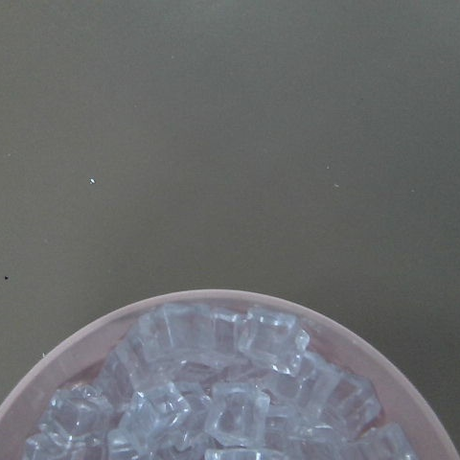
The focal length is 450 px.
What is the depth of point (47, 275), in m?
0.276
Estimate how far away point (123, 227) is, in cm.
28.2
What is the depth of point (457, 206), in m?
0.282
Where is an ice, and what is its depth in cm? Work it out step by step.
Pixel: (239, 409)
Edges: (209, 409), (264, 419)
Apparent size = √((264 - 209)² + (419 - 409)²) = 56 px
Actual size ≈ 2.5 cm
Depth = focal length × actual size / apparent size = 450 × 2.5 / 56 = 20.1 cm
